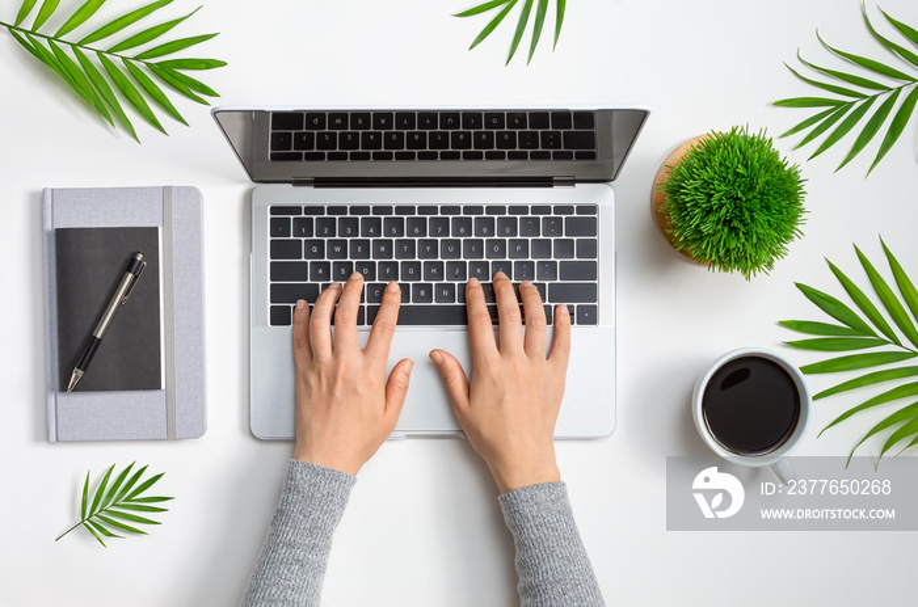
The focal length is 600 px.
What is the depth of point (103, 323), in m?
0.713
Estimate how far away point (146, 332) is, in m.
0.727
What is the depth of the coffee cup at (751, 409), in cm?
68.4
